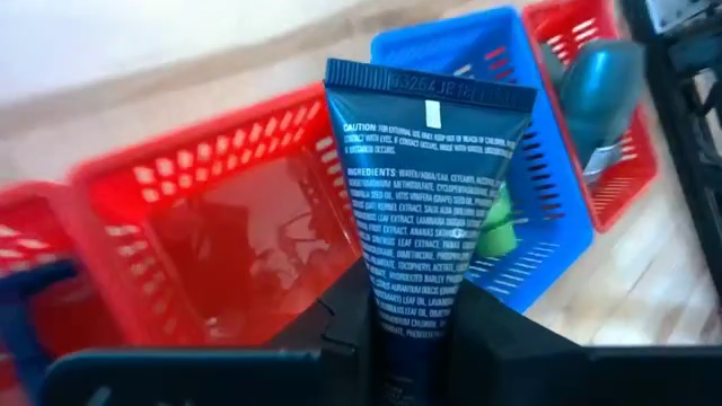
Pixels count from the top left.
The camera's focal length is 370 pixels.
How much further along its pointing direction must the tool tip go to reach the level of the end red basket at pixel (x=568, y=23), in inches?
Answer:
8.8 inches from the fingertips.
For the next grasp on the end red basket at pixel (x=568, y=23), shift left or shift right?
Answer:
The end red basket at pixel (x=568, y=23)? right.
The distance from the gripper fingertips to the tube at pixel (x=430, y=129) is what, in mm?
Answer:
Estimated at 51 millimeters.
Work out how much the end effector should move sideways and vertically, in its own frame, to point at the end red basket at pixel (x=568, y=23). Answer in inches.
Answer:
It's 5.9 inches to the right and 3.7 inches up in the gripper's frame.
